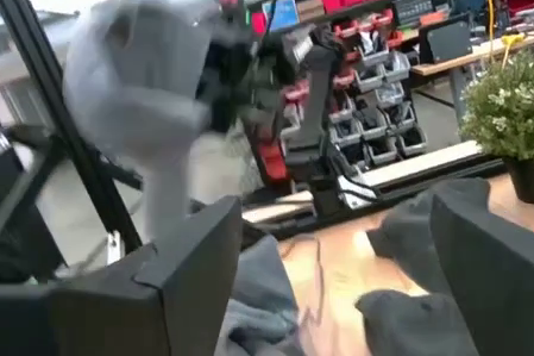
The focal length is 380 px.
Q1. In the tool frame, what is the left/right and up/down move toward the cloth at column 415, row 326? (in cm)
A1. Go 9.8 centimetres right and 22.3 centimetres down.

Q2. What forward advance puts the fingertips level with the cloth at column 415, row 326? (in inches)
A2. It's 6.8 inches.

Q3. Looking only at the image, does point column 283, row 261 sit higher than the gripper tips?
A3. No.

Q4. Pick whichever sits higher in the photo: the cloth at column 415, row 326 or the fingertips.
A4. In the photo, the fingertips appear higher than the cloth at column 415, row 326.

